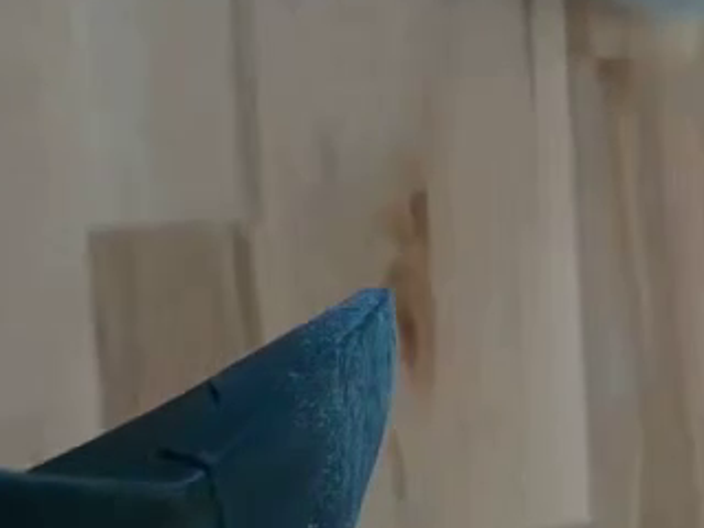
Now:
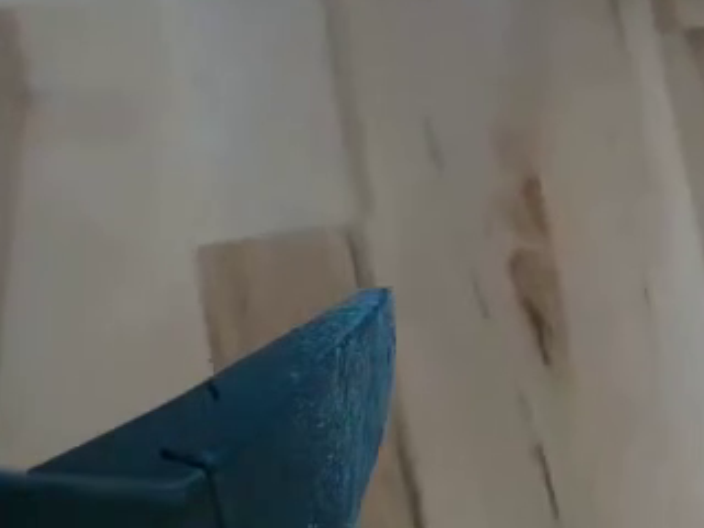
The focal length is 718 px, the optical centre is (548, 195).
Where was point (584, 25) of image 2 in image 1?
[493, 46]
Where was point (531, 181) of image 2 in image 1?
[419, 197]
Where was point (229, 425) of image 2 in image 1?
on the gripper
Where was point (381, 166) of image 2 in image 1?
[274, 170]
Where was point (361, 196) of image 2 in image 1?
[252, 198]
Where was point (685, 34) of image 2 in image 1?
[596, 63]
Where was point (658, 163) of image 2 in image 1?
[549, 190]
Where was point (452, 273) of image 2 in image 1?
[331, 277]
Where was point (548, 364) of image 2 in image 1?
[414, 368]
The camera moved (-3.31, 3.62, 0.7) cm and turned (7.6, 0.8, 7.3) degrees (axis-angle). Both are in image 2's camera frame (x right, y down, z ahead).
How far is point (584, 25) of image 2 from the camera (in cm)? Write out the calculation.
Same point in image 1: (493, 46)
Lens distortion: small
With the camera's turn undone = (493, 46) rotated by (-7.6, -0.8, -7.3) degrees = (472, 151)
Shift in y = 151 - 25 = 126 px
Pixels from centre = 151 - 195 = -44 px
Depth = (focal length * move down - pixels from centre * move ahead) / shift = (718 * 3.62 - (-44) * 0.7) / 126 = (2599.16 - (-30.8)) / 126 = 2629.96 / 126 = 20.9 cm
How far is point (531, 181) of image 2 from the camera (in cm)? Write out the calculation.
Same point in image 1: (419, 197)
Lens distortion: small
With the camera's turn undone = (419, 197) rotated by (-7.6, -0.8, -7.3) degrees = (415, 310)
Shift in y = 310 - 181 = 129 px
Pixels from centre = 310 - 195 = 115 px
Depth = (focal length * move down - pixels from centre * move ahead) / shift = (718 * 3.62 - 115 * 0.7) / 129 = (2599.16 - 80.5) / 129 = 2518.66 / 129 = 19.5 cm
